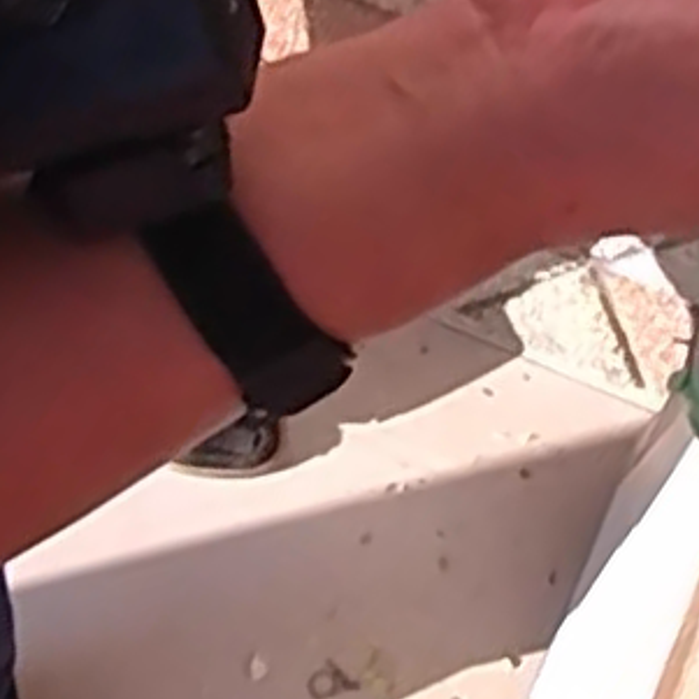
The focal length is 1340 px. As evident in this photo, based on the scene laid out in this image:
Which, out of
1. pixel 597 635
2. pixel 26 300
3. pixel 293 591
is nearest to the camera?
pixel 26 300

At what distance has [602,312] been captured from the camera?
1150mm

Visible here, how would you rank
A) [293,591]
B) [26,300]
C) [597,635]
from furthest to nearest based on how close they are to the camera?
[293,591] → [597,635] → [26,300]

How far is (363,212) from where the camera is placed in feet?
0.939

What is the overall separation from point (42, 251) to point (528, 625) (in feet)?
3.094

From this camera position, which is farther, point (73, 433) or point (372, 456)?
point (372, 456)

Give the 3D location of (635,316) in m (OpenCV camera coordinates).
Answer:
(0.236, -0.026, 1.123)

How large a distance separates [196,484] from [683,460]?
0.411 m

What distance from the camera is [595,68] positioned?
0.921 ft

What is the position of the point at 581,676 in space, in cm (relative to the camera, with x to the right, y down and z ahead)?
(18.1, 25.4, 102.7)

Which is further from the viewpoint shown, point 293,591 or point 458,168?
point 293,591

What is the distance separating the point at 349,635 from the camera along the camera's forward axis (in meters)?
1.152

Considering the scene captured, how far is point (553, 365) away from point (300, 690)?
0.380 meters

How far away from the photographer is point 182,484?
1157mm

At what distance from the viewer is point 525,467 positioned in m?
1.209

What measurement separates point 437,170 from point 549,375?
972 millimetres

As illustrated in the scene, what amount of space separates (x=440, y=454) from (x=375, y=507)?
78 mm

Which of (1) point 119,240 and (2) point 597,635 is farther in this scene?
(2) point 597,635

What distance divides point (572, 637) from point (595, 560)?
0.066m

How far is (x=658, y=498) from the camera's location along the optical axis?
42.08 inches

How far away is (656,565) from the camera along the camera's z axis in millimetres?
1046

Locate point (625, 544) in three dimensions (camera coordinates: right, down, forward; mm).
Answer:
(220, 155, 1060)

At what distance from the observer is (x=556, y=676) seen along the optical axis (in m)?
1.036
